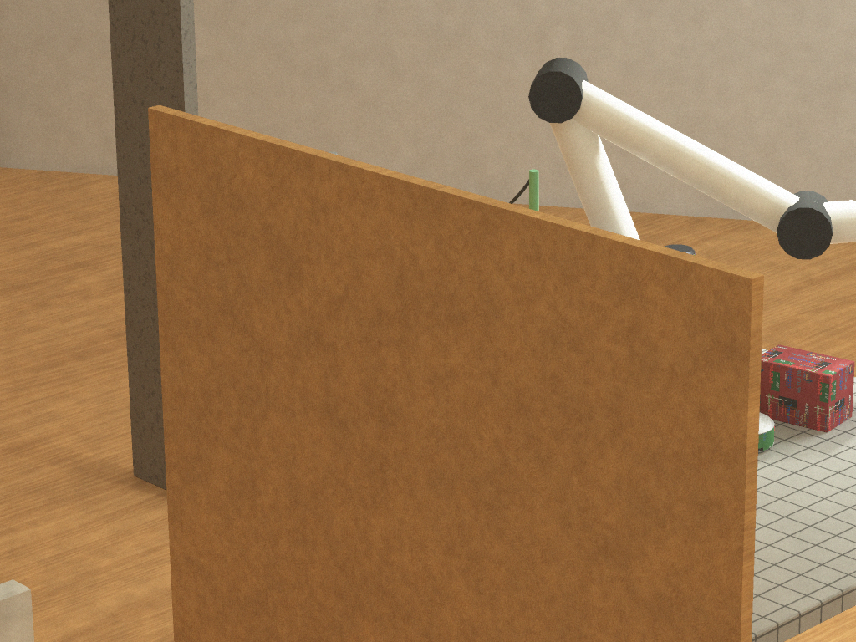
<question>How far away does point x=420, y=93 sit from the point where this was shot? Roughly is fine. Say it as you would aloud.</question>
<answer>Six hundred sixty-two centimetres.</answer>
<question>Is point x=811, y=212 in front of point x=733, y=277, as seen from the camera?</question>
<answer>No.</answer>
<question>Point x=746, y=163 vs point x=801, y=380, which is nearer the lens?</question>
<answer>Point x=801, y=380.</answer>
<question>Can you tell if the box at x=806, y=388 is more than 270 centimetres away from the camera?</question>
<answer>Yes.</answer>
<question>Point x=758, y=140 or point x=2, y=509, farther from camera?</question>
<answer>Point x=758, y=140.</answer>
